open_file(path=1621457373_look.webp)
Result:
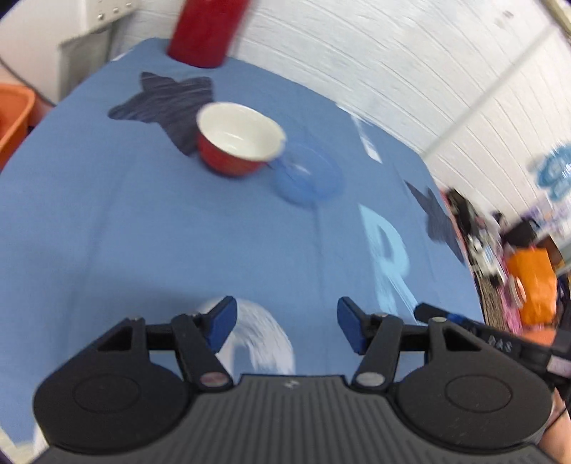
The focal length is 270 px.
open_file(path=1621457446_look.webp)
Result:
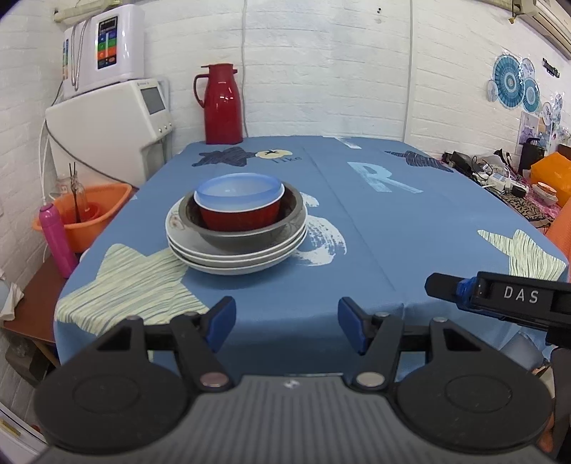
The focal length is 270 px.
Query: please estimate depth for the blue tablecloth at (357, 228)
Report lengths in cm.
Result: 39.5 centimeters.
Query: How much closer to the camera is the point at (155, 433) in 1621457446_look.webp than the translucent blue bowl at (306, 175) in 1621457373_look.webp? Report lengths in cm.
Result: 36.3 centimeters.
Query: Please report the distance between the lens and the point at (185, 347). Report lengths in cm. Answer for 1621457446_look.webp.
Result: 7.3 centimeters.
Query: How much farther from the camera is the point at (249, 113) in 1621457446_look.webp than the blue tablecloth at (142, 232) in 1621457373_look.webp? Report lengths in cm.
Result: 71.0 centimeters.
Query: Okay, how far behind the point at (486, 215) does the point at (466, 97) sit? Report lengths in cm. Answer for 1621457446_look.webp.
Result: 50.9 centimeters.
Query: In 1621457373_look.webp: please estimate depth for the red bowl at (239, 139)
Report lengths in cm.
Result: 34.3 centimeters.
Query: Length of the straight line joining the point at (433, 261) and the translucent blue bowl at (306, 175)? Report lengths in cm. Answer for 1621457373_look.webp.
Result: 29.6 centimeters.
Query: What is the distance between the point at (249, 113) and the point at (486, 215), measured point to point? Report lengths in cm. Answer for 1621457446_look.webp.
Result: 86.7 centimeters.
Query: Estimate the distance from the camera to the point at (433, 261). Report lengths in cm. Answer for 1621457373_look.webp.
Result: 46.9 centimeters.
